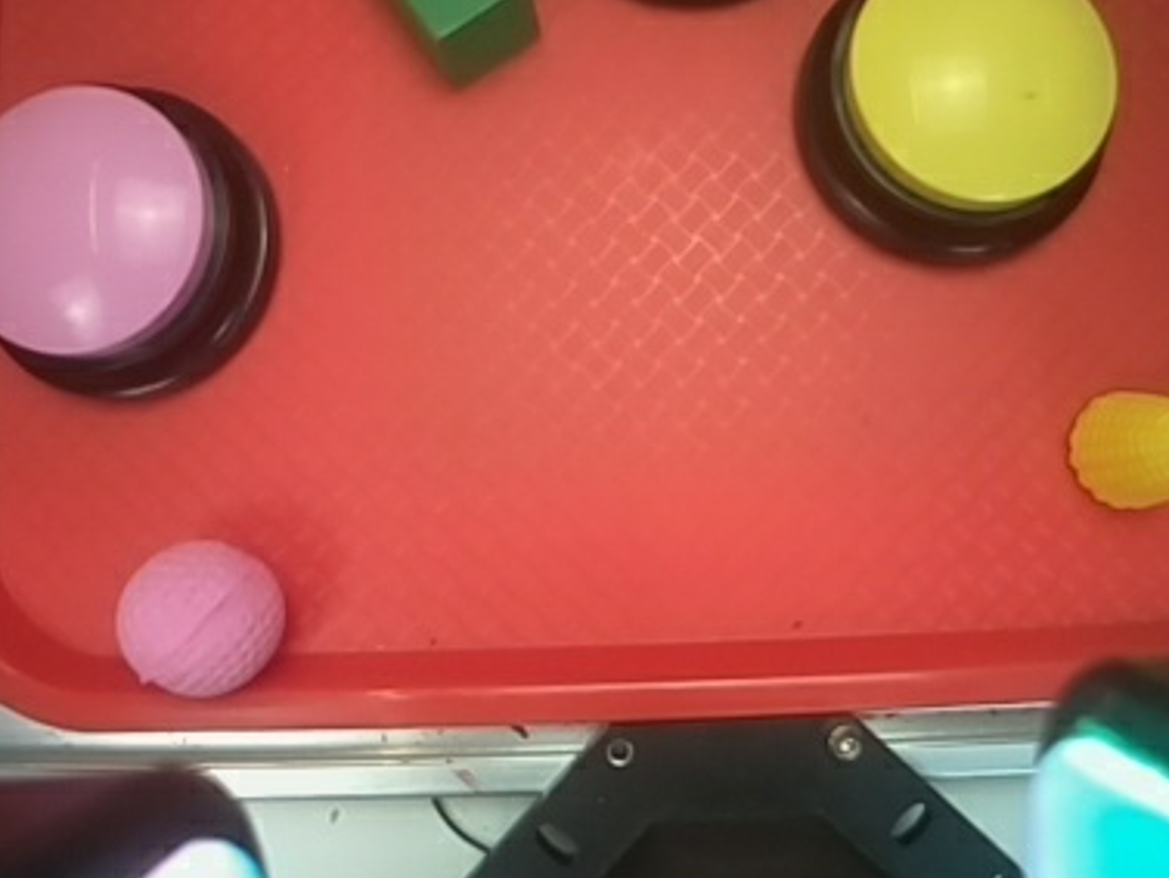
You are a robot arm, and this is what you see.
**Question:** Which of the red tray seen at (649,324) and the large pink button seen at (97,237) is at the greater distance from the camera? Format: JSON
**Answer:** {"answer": "red tray"}

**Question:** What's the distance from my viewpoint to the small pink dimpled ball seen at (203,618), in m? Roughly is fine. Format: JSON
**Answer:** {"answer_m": 0.26}

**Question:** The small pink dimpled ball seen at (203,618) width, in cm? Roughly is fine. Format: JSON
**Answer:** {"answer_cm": 4}

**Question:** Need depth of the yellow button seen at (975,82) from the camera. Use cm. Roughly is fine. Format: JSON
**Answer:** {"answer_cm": 28}

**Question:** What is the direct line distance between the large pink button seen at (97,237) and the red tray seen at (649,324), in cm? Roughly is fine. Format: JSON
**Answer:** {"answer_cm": 16}

